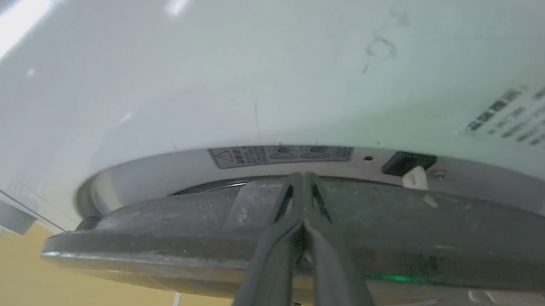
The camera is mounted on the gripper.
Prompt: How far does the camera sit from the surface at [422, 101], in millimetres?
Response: Close to 88 mm.

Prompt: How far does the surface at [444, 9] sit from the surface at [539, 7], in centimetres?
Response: approx 2.2 cm

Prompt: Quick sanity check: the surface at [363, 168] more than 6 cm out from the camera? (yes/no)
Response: Yes

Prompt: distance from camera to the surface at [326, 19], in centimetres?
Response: I'd say 6.8 cm.

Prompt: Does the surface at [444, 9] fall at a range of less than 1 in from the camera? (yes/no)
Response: No

